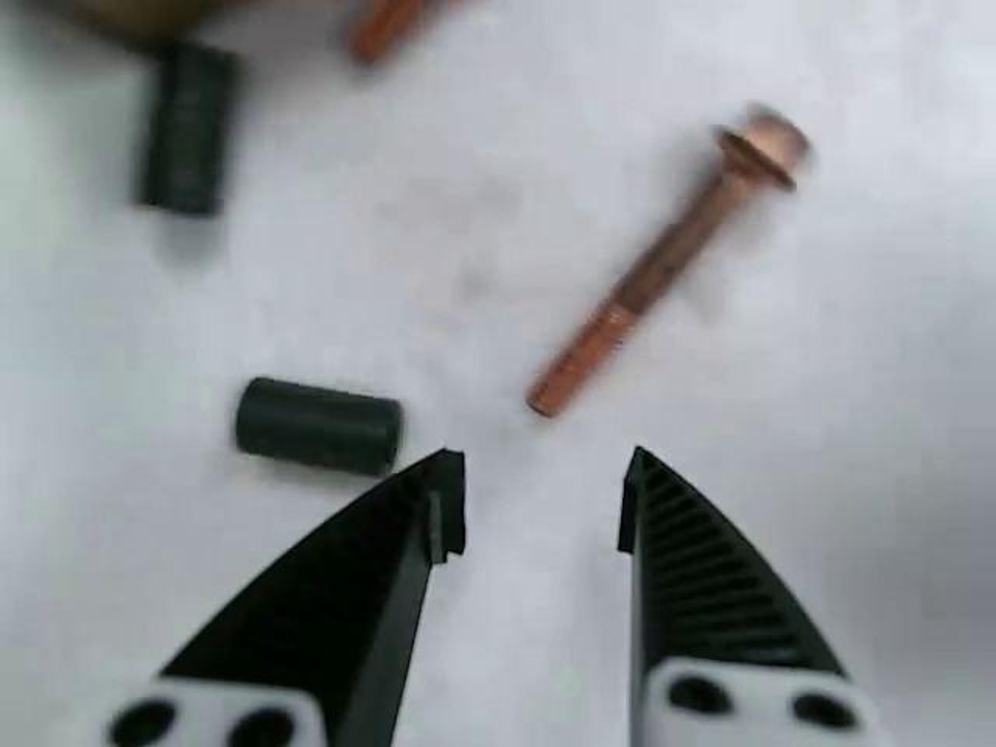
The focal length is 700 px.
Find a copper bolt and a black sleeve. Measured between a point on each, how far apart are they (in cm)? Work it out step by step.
Copper bolt: pixel (666, 262), depth ≈ 15.1 cm
Black sleeve: pixel (319, 425), depth ≈ 15.6 cm
Gap across the image ≈ 8.4 cm
Depth gap = 15.6 - 15.1 = 0.5 cm
Total distance = sqrt(gap across the image^2 + depth gap^2) = sqrt(8.4^2 + 0.5^2) = 8.4 cm
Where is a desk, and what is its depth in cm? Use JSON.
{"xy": [872, 389], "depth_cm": 15.3}
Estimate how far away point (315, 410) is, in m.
0.156
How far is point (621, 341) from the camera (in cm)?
15.8
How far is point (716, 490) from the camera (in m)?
0.161
